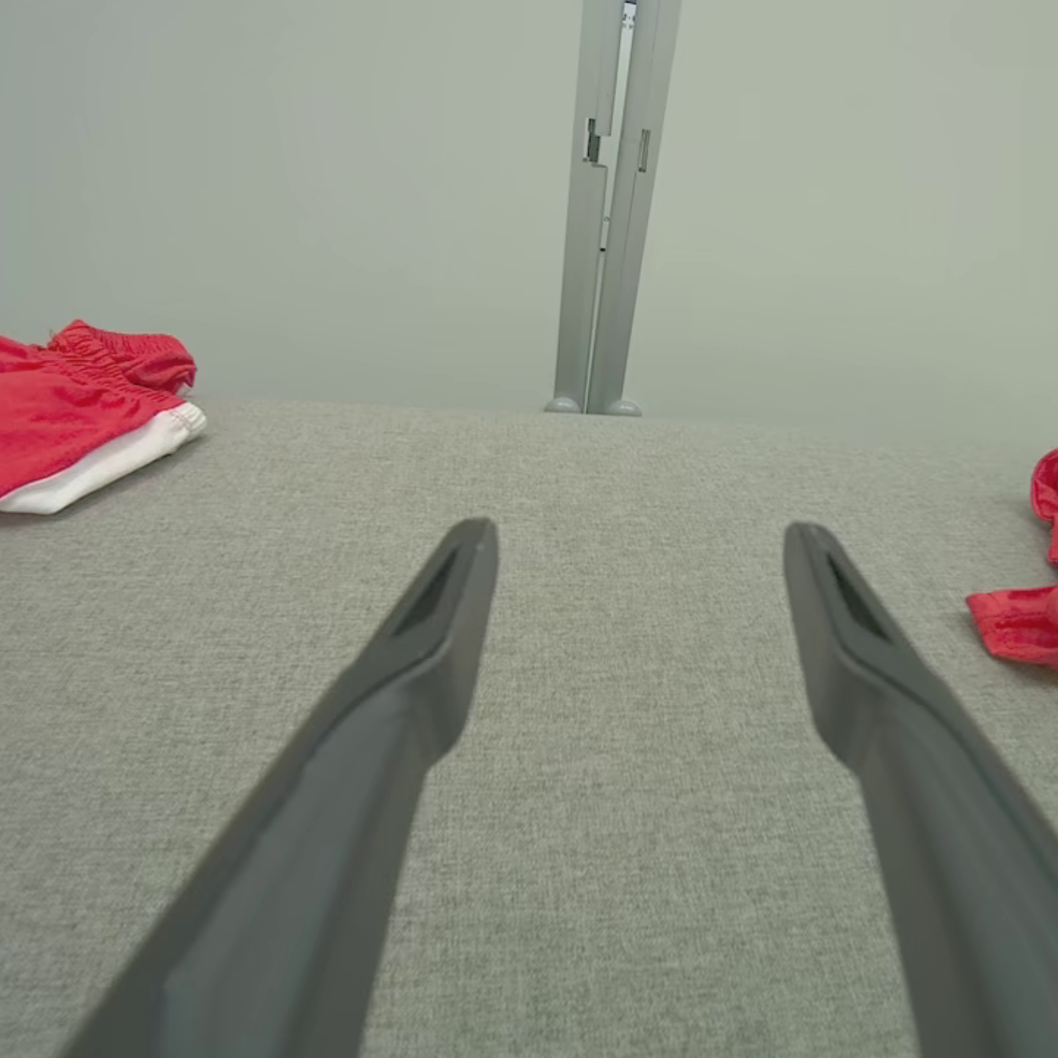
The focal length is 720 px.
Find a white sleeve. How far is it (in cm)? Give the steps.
Position in the image: (119, 457)
Edges: (8, 512), (203, 414)
Apparent span = sqrt((203 - 8)^2 + (512 - 414)^2) = 218 px
Physical span: about 9.2 cm
Depth = focal length * physical span / apparent span = 720 * 9.2 / 218 = 30.4 cm
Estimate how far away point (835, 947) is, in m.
0.181
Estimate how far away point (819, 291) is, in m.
0.723
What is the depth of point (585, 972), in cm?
16.9
